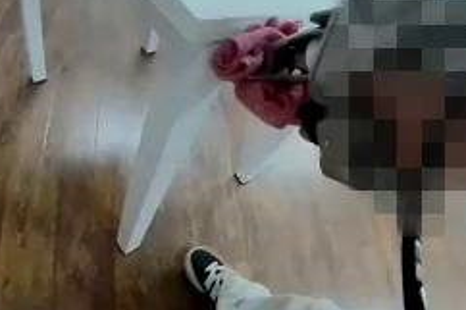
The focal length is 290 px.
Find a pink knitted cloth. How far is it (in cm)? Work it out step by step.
Pixel: (237, 58)
Opposite edges: (254, 28), (264, 121)
Apparent span = √((264 − 254)² + (121 − 28)²) = 94 px
Physical span ≈ 8.7 cm
Depth = focal length × physical span ÷ apparent span = 290 × 8.7 ÷ 94 = 26.8 cm
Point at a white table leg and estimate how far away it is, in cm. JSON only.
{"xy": [27, 18], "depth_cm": 71.3}
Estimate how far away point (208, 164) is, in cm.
107.9
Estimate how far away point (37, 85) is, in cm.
94.0
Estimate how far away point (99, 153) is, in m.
0.931
